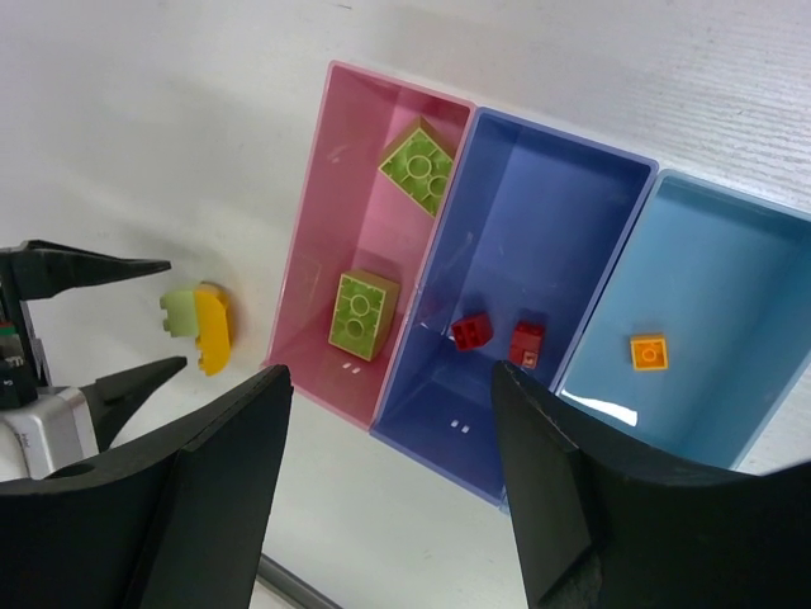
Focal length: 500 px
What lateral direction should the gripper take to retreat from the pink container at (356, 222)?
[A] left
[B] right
[B] right
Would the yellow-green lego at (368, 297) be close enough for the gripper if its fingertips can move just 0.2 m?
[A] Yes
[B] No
[A] Yes
